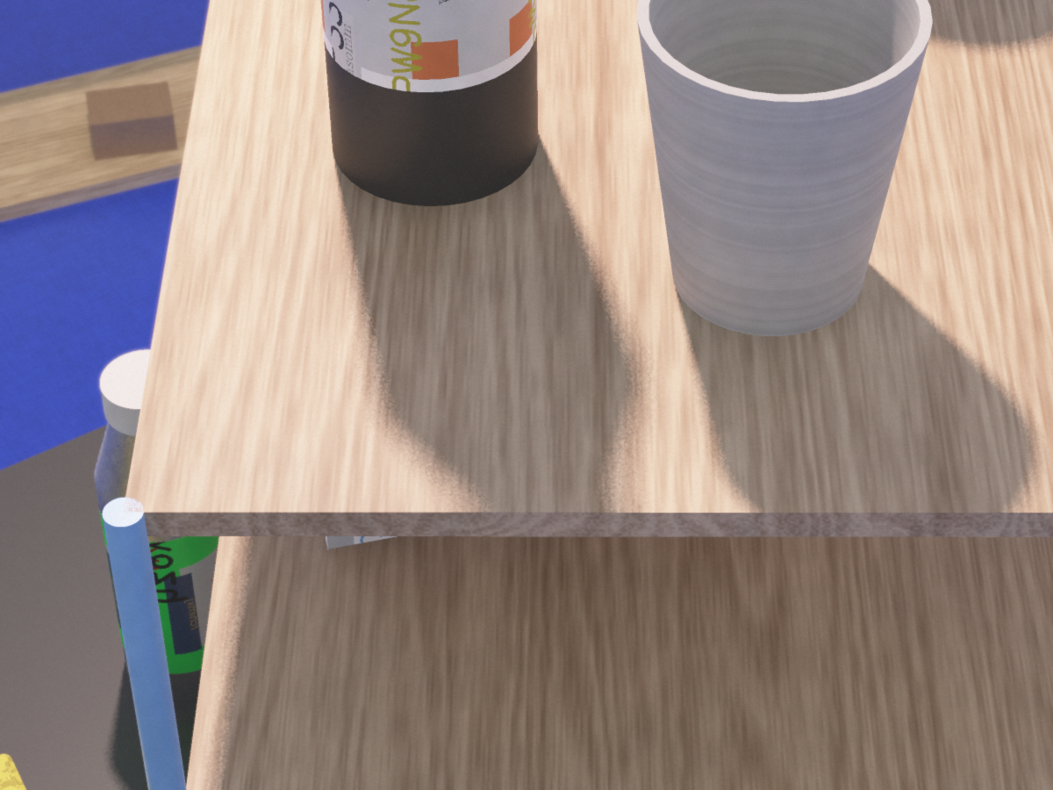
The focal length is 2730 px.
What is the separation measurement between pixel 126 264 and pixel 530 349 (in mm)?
1925

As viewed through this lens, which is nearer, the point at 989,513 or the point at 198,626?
the point at 989,513

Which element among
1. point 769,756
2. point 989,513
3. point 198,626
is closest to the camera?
point 989,513

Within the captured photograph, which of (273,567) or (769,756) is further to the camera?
(273,567)

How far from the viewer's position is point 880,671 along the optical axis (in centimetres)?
82.5

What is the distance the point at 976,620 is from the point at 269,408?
0.251 meters

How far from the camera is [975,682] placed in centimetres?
82.2

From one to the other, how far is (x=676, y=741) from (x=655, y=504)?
0.144 meters

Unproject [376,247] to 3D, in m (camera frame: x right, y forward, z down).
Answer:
(-0.042, 0.759, -0.041)

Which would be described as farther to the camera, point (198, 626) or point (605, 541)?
point (198, 626)

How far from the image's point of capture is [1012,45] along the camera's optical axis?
825mm

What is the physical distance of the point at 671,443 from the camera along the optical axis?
27.56 inches

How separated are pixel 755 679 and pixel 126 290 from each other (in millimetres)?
1824

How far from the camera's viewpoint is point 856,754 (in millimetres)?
802

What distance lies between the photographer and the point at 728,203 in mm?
695

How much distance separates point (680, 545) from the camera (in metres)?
0.865

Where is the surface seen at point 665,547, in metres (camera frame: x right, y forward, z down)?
(0.044, 0.864, 0.048)

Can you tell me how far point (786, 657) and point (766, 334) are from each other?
0.458ft

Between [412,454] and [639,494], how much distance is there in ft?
0.195

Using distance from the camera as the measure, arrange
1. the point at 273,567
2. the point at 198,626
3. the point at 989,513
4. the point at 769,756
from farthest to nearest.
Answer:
the point at 198,626 → the point at 273,567 → the point at 769,756 → the point at 989,513

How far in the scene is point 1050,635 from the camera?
83.5 cm

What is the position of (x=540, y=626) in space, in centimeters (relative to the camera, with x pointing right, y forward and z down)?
(0.4, 84.0, 7.1)

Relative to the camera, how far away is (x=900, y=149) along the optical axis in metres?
0.789
